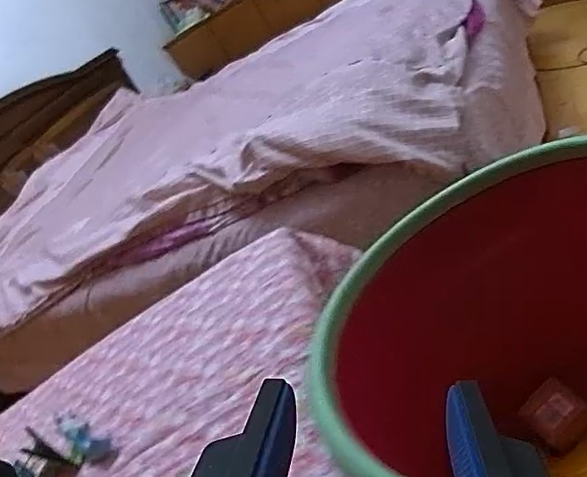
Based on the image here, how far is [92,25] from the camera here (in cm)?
304.5

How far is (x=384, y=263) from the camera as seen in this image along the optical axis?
0.343m

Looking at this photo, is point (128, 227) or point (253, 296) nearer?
point (253, 296)

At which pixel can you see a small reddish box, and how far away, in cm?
[554, 413], 38.2 cm

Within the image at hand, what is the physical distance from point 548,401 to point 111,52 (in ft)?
10.559

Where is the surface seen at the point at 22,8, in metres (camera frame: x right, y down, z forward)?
(-1.579, -1.287, 2.613)

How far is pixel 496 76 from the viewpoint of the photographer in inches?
36.95

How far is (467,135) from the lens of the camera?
0.716 meters

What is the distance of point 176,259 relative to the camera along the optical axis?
1.010m

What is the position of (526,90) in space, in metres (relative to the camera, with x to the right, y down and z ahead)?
(0.564, -0.370, 1.215)

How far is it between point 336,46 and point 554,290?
1.157 metres

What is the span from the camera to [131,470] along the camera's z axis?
13.51 inches

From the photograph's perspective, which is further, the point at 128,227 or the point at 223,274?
the point at 128,227

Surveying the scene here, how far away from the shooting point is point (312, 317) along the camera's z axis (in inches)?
14.97

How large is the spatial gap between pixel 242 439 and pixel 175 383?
32.5 centimetres

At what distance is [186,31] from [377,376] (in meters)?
3.529

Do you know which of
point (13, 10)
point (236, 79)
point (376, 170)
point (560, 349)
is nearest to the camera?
point (560, 349)

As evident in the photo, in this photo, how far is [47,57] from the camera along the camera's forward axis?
2725 mm
